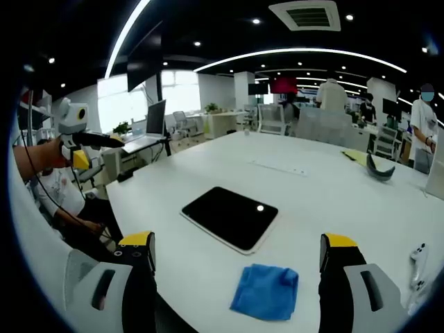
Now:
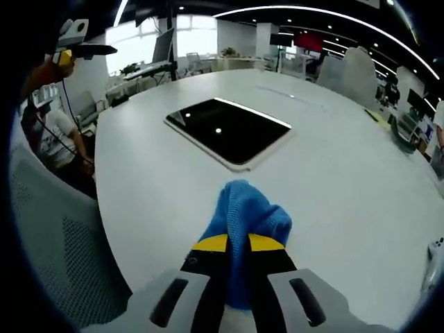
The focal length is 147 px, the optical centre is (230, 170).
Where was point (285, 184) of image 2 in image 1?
[278, 255]
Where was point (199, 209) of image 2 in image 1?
[230, 280]
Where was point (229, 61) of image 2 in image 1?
[214, 117]
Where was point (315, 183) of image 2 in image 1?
[298, 250]
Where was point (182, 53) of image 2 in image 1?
[169, 112]
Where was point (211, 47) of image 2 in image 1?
[194, 104]
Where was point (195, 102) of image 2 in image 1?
[202, 192]
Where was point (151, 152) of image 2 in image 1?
[182, 243]
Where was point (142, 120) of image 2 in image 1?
[159, 208]
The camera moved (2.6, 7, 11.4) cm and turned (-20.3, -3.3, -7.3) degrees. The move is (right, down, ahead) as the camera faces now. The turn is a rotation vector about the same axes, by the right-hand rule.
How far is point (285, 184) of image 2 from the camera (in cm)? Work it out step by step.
Same point in image 1: (278, 255)
Lens distortion: too large to triangulate
Depth by eye ≈ 16.9 cm
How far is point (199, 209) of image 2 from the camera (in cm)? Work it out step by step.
Same point in image 1: (230, 280)
Lens distortion: too large to triangulate
Depth by eye ≈ 14.6 cm
